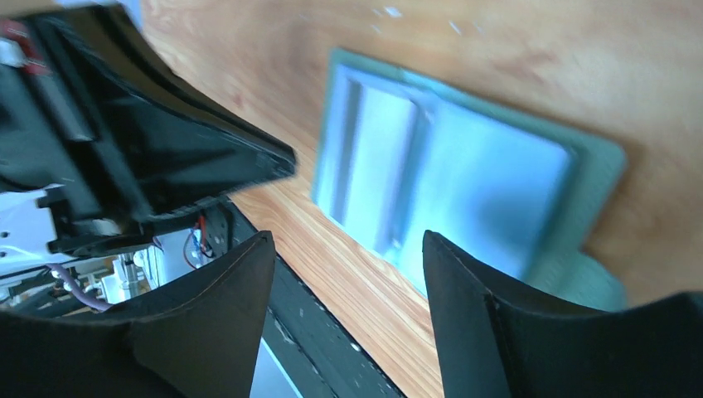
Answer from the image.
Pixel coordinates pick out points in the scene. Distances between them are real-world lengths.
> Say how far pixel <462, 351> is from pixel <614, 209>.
0.074 m
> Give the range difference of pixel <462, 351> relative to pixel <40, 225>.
-0.248 m
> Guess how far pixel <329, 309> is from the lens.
0.278 m
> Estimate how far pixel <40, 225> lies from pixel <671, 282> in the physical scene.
0.464 m
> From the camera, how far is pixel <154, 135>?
0.179 m
